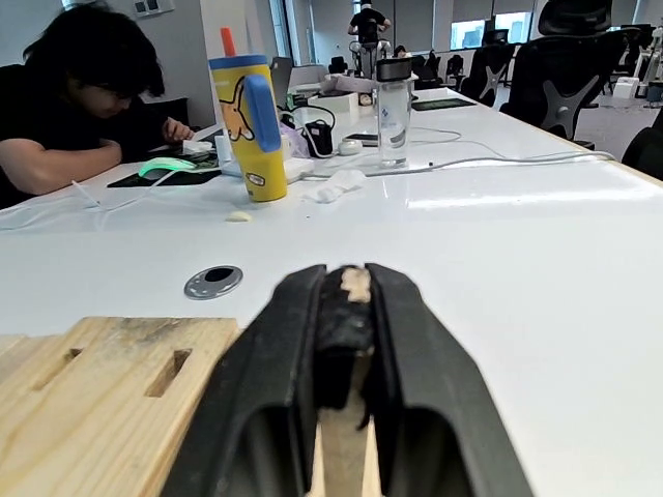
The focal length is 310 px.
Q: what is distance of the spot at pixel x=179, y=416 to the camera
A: 15.2 centimeters
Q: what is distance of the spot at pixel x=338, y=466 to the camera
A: 8.0 centimeters
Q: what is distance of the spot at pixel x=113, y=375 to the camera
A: 17.8 centimeters
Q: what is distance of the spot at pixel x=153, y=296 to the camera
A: 28.9 centimeters
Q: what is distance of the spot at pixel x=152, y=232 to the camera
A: 40.9 centimeters
